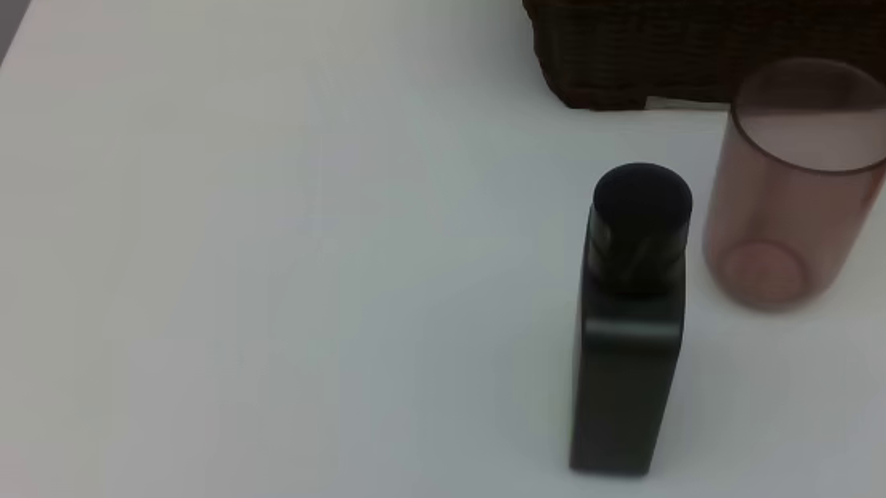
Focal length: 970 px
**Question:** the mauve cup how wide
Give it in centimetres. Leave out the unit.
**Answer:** 6.2

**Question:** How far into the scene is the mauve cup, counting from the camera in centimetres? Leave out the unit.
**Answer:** 36.6

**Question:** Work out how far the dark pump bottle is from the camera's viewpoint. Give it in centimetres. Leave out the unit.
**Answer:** 31.3

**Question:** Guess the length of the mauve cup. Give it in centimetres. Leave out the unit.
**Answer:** 10.7

